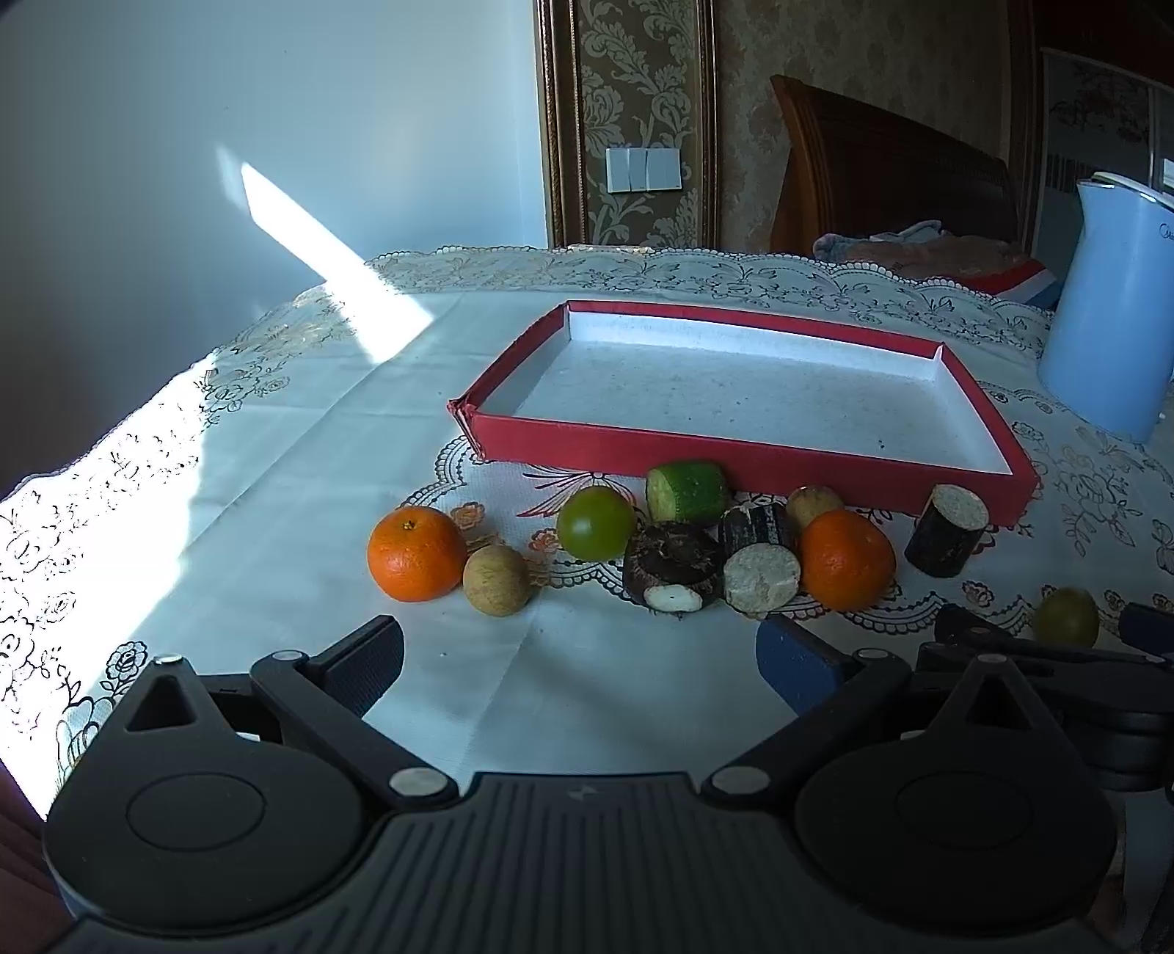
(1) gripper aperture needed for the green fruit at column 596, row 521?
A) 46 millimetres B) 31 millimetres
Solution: B
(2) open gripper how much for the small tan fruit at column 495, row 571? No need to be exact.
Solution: 27 millimetres
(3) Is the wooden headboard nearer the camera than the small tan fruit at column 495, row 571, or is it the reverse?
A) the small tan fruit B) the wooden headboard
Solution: A
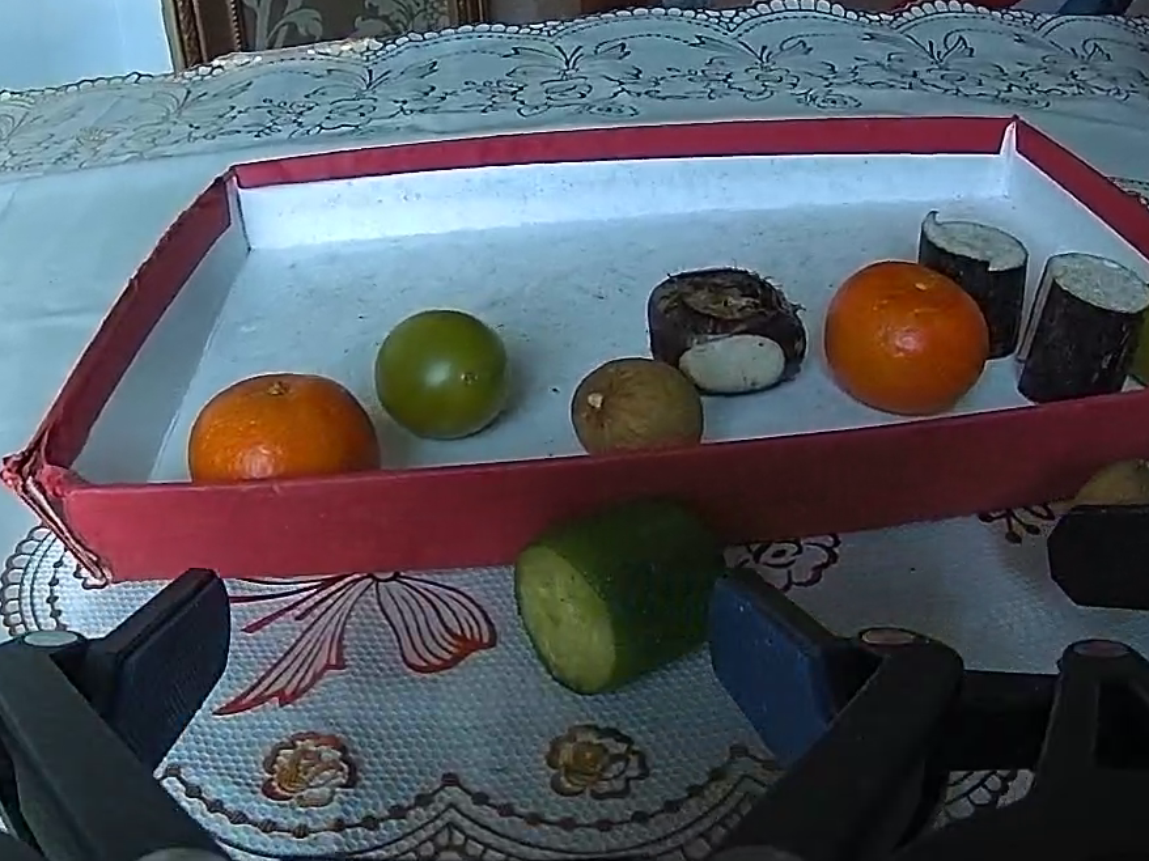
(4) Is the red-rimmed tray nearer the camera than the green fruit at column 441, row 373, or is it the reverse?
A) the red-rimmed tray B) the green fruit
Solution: B
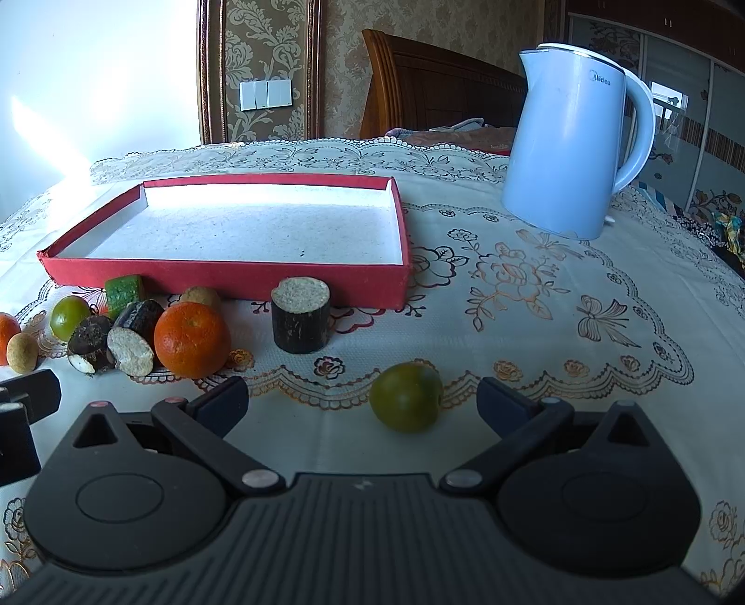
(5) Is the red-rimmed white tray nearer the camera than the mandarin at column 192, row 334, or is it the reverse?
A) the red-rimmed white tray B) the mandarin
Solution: B
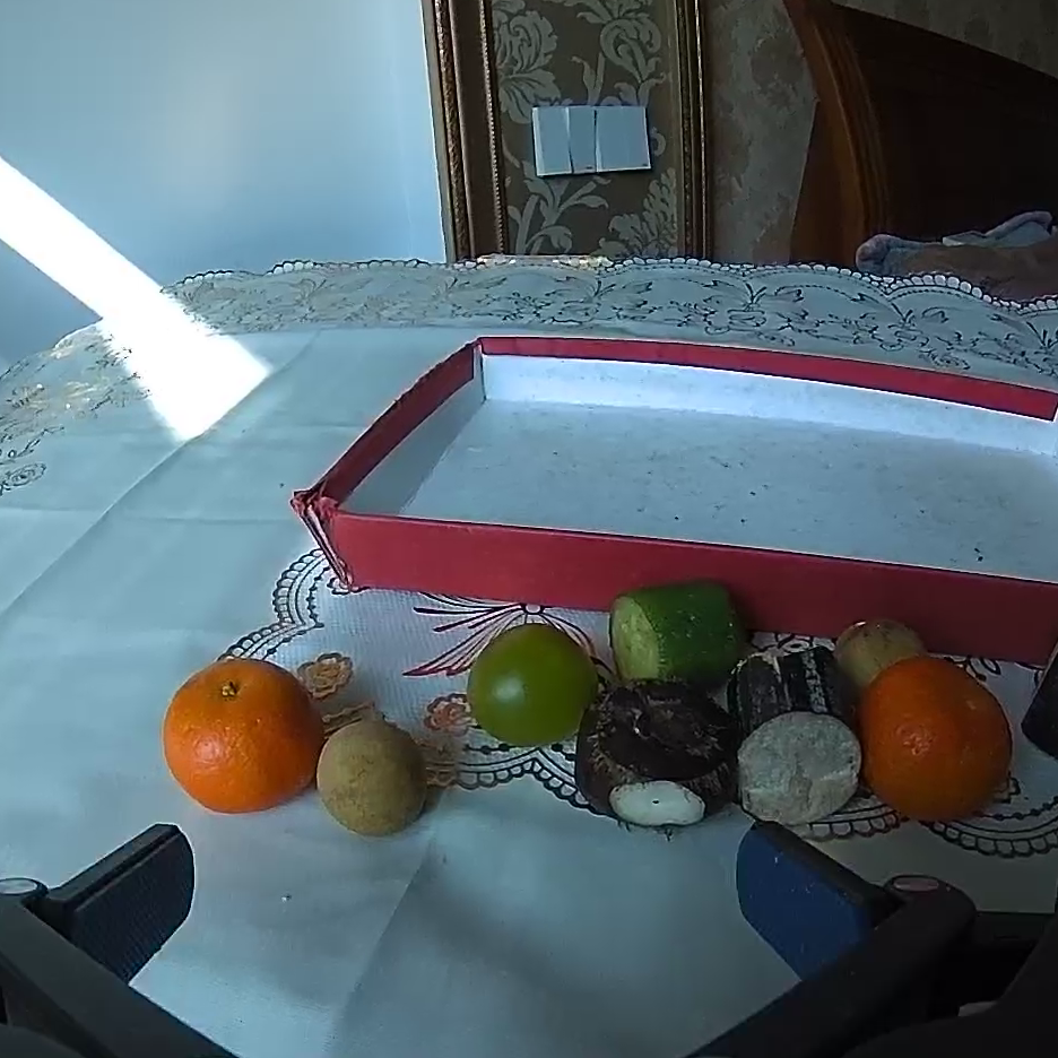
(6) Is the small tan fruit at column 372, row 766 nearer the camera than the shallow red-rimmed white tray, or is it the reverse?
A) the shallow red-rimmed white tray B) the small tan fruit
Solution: B
